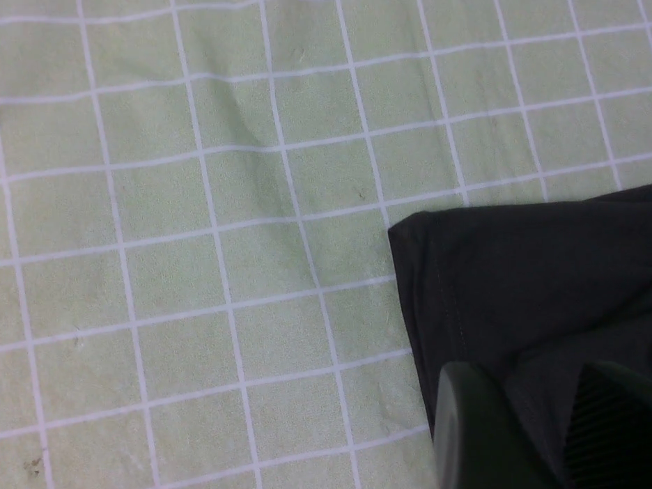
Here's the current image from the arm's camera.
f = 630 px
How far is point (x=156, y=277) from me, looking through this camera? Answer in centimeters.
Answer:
~31 centimeters
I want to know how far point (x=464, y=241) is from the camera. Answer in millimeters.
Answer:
~335 millimeters
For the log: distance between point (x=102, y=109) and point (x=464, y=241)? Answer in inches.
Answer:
~8 inches
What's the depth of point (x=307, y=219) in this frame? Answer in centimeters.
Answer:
~33 centimeters
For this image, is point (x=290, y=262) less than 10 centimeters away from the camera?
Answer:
no
